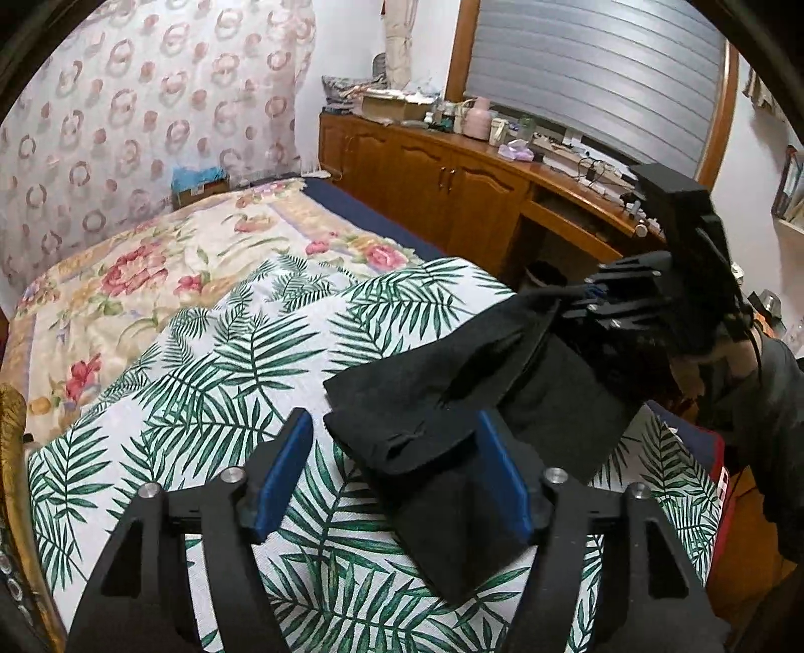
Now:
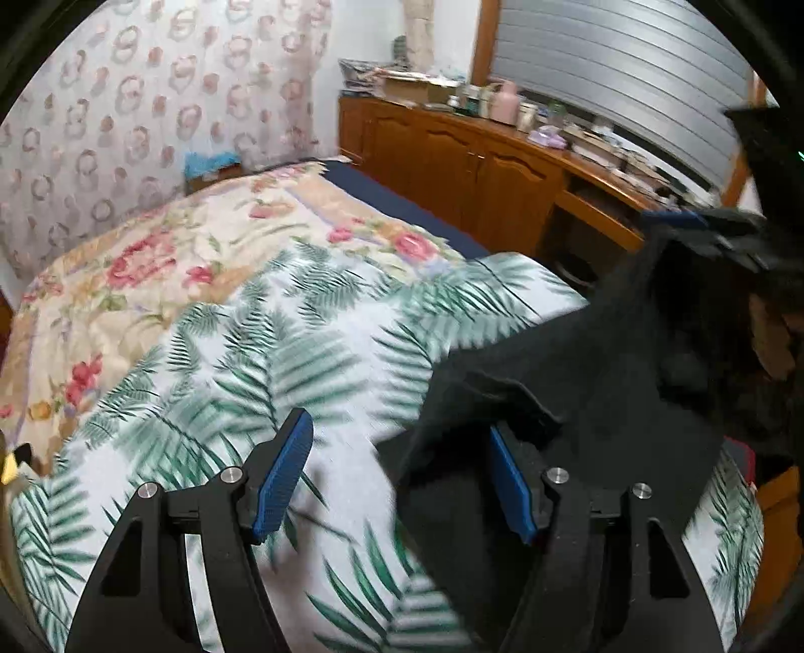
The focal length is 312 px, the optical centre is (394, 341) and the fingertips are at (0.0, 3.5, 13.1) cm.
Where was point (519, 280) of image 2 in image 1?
[451, 278]
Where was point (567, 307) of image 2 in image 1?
[496, 299]
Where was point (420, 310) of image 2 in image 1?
[366, 301]
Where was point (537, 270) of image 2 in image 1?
[471, 270]
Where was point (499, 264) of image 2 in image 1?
[437, 266]
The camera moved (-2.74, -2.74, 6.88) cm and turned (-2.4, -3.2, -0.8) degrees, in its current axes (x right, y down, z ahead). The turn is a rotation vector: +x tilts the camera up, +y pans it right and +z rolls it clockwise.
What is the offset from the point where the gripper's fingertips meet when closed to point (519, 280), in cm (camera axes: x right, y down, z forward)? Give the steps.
In image 1: (451, 278)
Lens distortion: too large to triangulate
Depth ≈ 25.3 cm
Right of the camera ≈ 10.9 cm
Down from the camera ≈ -5.3 cm
From the fingertips = (right, down, depth) - fingertips = (10.9, -5.3, 25.3) - (0.0, 3.5, 13.1) = (10.9, -8.8, 12.2) cm
Would closing now pinch that exact spot? no
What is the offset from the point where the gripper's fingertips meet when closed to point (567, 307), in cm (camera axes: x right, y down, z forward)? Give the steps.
In image 1: (496, 299)
Lens distortion: too large to triangulate
Depth ≈ 24.0 cm
Right of the camera ≈ 15.1 cm
Down from the camera ≈ -3.0 cm
From the fingertips = (right, down, depth) - fingertips = (15.1, -3.0, 24.0) - (0.0, 3.5, 13.1) = (15.1, -6.5, 10.9) cm
Would closing now pinch that exact spot? no
